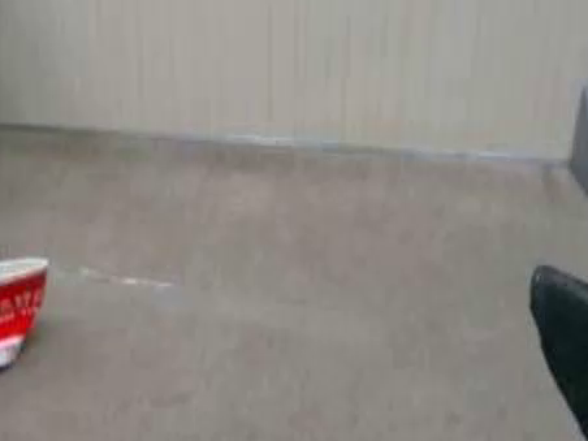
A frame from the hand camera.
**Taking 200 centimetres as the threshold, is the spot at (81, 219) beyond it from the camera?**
No

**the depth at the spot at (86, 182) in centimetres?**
108.7 centimetres

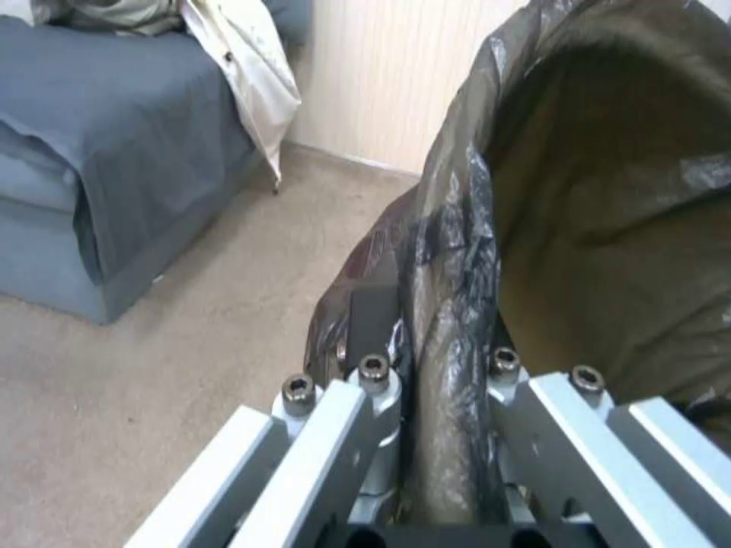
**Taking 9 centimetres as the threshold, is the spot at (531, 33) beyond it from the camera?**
Yes

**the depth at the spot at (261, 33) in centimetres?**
83.4 centimetres

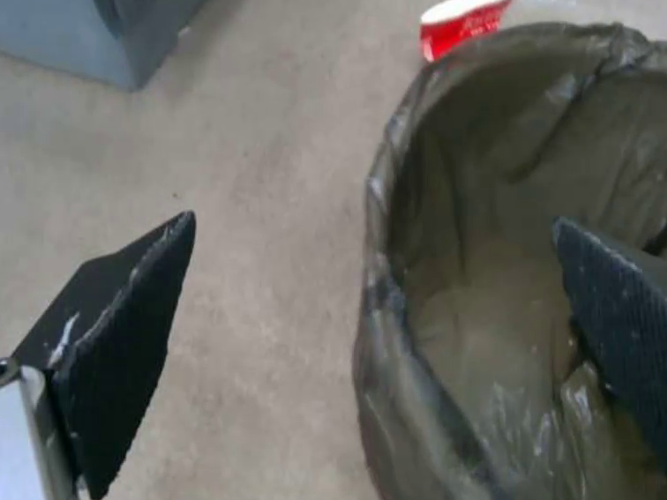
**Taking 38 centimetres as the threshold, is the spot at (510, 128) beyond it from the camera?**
No

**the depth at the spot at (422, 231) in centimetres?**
30.4 centimetres

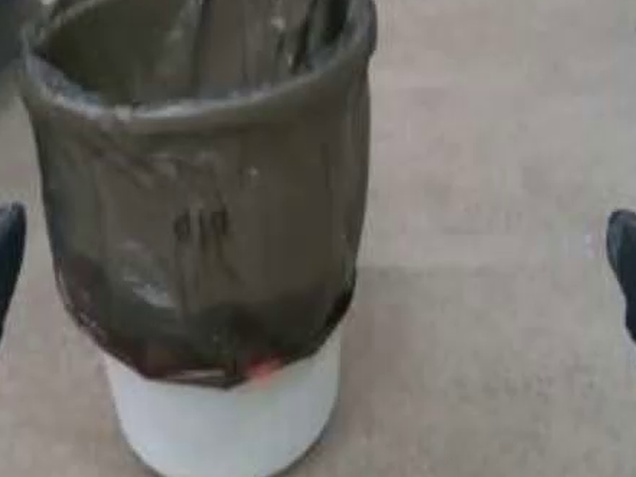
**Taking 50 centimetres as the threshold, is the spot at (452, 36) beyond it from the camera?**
Yes

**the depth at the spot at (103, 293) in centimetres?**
45.6 centimetres

